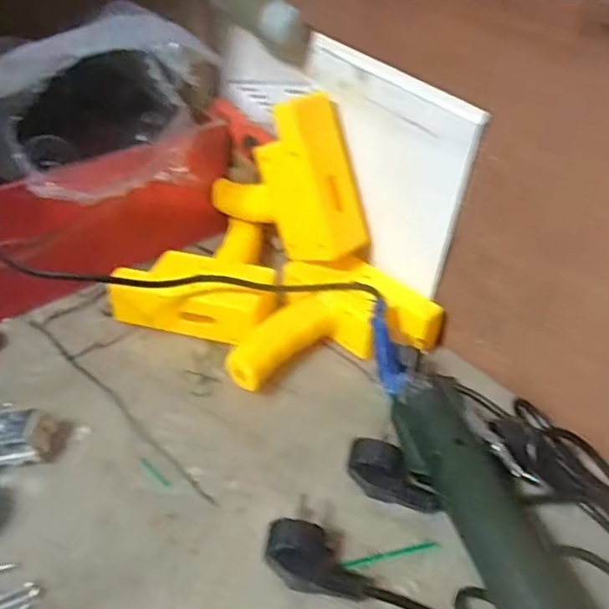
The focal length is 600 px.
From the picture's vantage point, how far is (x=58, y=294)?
0.53m

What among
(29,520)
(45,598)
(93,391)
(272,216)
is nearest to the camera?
(45,598)

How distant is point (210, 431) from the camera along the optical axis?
0.43m

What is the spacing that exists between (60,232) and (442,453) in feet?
1.14

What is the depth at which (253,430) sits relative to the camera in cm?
43.1

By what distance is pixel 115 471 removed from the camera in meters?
0.40

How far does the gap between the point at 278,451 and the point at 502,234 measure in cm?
21.7

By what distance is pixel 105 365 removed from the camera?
1.567ft

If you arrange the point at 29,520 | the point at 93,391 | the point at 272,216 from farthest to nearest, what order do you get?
1. the point at 272,216
2. the point at 93,391
3. the point at 29,520

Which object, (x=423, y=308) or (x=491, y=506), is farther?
(x=423, y=308)

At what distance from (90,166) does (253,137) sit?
0.15 metres

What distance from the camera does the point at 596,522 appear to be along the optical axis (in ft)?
1.24

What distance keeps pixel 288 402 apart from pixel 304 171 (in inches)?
7.03

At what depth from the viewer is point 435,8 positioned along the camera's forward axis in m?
0.38

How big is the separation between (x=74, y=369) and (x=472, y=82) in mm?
356

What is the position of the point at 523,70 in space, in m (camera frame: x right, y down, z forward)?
(0.128, -0.137, 0.355)

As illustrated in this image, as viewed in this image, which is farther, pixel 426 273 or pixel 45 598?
pixel 426 273

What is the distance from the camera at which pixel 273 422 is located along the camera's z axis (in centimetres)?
43.8

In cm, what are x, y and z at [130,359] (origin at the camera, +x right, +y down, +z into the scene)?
(-13.9, 4.4, 48.4)

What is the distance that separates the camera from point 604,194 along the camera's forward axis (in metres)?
0.36

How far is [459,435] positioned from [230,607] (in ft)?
0.55

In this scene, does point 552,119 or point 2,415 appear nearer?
point 552,119

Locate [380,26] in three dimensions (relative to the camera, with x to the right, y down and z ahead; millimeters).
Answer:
(53, -194, 421)
